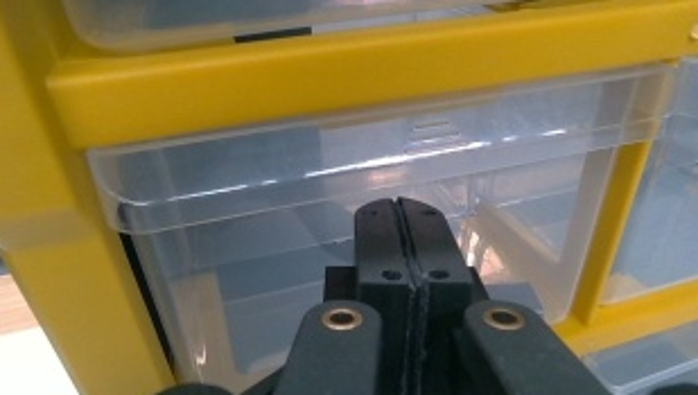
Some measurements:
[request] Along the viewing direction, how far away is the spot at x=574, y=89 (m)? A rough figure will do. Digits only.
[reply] 0.10
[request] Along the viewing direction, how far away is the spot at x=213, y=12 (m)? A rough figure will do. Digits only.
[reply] 0.08
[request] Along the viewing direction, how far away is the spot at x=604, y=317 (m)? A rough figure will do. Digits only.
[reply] 0.15
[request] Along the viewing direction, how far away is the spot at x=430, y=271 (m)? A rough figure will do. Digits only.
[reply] 0.08
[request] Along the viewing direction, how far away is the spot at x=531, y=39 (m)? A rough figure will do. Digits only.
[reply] 0.09
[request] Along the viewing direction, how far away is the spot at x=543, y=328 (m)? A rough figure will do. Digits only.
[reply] 0.07
